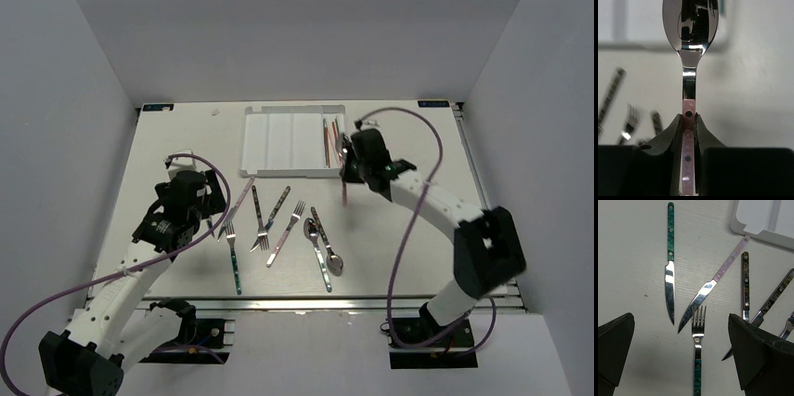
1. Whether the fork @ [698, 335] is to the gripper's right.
yes
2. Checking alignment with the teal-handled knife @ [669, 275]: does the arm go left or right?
left
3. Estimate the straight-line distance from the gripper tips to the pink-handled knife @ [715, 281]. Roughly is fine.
roughly 19 cm
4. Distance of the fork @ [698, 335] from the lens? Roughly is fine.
roughly 32 cm
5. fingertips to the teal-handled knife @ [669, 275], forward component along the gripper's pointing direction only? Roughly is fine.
roughly 15 cm
